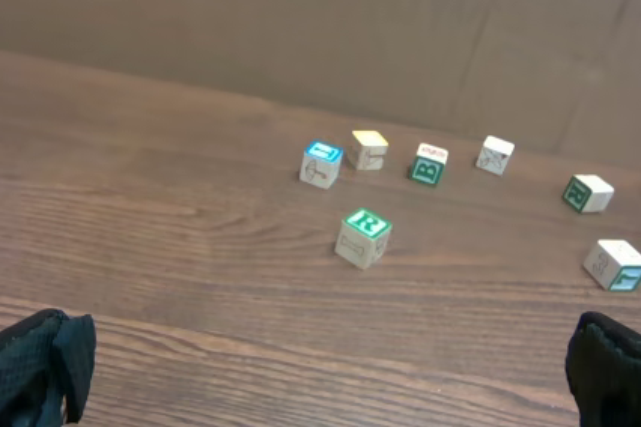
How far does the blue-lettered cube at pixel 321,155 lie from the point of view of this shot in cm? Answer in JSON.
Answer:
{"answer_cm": 45.0}
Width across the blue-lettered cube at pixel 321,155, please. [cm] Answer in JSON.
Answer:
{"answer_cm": 3.6}
